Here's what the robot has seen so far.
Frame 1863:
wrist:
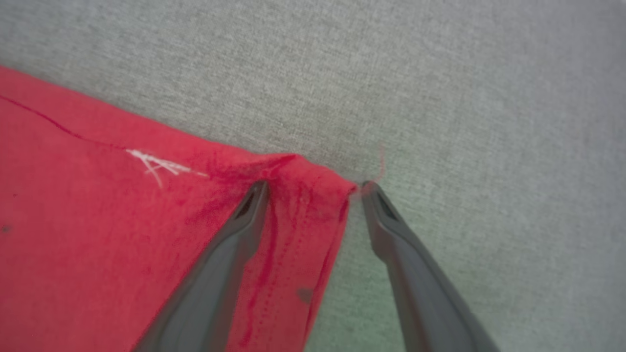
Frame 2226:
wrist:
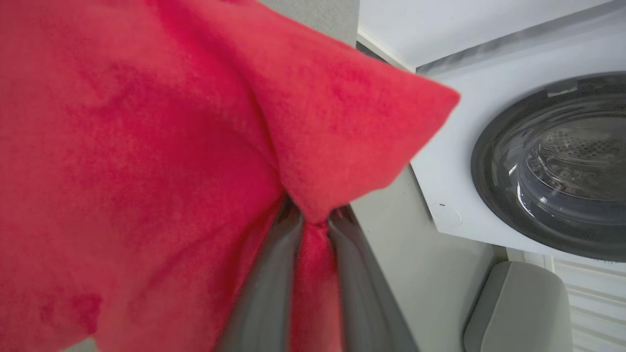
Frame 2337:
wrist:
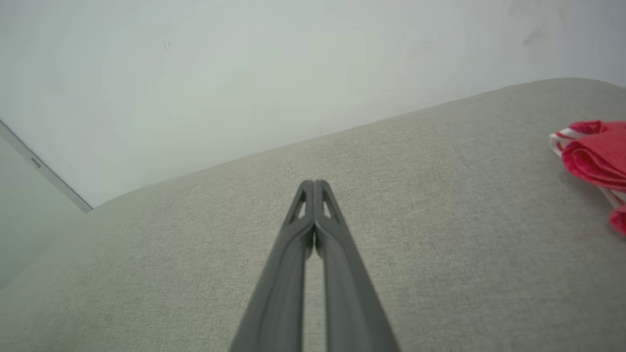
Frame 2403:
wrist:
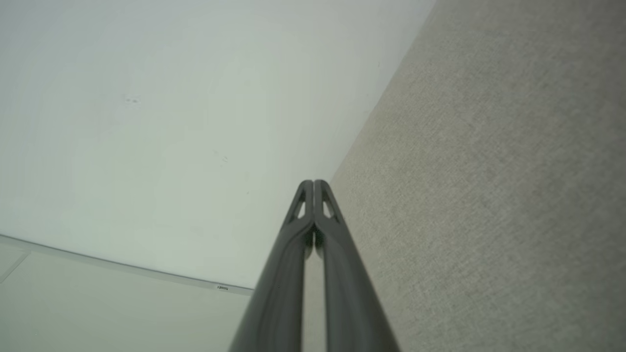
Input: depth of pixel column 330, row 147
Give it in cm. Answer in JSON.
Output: {"value_cm": 64.4}
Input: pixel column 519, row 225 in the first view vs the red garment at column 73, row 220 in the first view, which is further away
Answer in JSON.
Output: {"value": "pixel column 519, row 225 in the first view"}
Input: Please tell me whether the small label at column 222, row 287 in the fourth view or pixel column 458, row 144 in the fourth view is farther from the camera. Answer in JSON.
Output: {"value": "small label at column 222, row 287 in the fourth view"}
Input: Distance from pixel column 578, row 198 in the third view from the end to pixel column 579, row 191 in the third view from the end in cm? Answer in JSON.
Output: {"value_cm": 1.6}
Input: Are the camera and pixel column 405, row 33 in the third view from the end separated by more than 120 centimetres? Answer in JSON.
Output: {"value": false}
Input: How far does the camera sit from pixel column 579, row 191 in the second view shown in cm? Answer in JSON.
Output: {"value_cm": 51.0}
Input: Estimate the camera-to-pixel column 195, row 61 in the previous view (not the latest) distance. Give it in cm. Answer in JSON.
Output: {"value_cm": 55.3}
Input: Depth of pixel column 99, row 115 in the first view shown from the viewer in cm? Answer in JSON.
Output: {"value_cm": 8.5}
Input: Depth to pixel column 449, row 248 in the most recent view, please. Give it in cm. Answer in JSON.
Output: {"value_cm": 17.2}
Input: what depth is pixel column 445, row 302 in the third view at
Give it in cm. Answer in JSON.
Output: {"value_cm": 15.7}
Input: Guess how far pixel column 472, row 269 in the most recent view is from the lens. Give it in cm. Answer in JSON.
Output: {"value_cm": 15.2}
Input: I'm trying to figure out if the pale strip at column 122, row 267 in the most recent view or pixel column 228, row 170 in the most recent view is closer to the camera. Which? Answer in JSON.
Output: {"value": "pixel column 228, row 170 in the most recent view"}
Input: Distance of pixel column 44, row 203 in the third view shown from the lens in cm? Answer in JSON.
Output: {"value_cm": 78.0}
